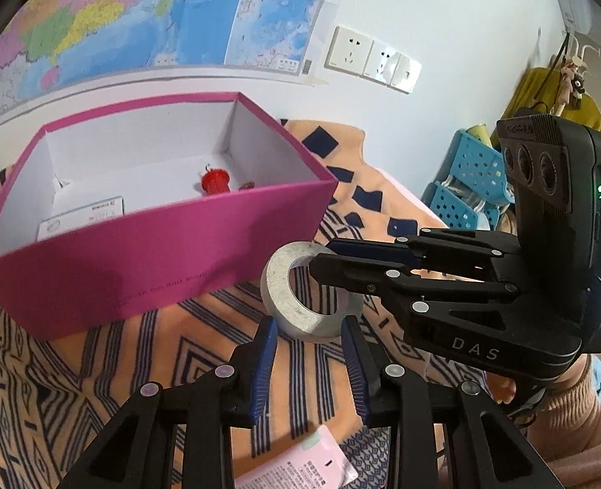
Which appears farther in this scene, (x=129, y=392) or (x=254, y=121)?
(x=254, y=121)

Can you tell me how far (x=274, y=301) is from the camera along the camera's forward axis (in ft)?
0.394

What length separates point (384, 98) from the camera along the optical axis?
479mm

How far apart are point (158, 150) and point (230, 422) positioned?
36.3cm

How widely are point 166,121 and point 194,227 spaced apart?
237 mm

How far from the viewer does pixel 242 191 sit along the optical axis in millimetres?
156

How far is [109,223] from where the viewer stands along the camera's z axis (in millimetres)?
112

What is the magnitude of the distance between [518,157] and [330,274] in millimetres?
127

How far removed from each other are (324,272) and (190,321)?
12.8cm

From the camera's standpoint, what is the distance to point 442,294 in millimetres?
99

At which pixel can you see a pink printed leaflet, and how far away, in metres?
(296, 470), 0.113 metres

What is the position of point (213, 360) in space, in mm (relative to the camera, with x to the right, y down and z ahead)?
(-68, 88, 175)

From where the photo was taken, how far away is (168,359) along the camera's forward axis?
0.163 m

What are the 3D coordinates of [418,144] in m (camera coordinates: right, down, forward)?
(0.337, -0.293, 0.642)

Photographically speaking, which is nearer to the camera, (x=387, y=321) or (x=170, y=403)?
(x=170, y=403)

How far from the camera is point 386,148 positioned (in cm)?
60.0

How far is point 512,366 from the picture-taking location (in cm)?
6.5

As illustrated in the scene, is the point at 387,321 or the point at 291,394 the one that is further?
the point at 387,321
